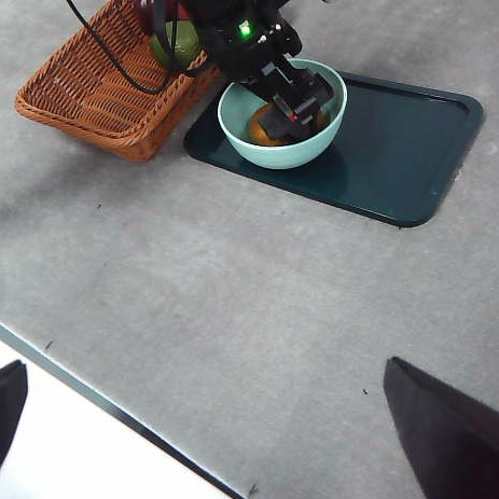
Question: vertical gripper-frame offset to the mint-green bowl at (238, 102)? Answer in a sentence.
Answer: Viewed through the wrist-mounted camera, the mint-green bowl is displaced vertically from the gripper's boresight by 40 millimetres up.

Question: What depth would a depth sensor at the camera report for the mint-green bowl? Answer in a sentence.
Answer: The camera sees the mint-green bowl at a depth of 484 millimetres.

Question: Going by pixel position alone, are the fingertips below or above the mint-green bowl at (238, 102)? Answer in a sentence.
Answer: The fingertips appear below the mint-green bowl at (238, 102) in the shot.

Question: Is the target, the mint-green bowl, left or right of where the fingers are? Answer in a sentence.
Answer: Relative to the end effector, the mint-green bowl falls on the right.

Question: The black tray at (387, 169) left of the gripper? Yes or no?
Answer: No

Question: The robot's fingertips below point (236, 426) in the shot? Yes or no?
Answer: No.

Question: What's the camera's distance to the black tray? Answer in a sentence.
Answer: The camera is separated from the black tray by 454 millimetres.

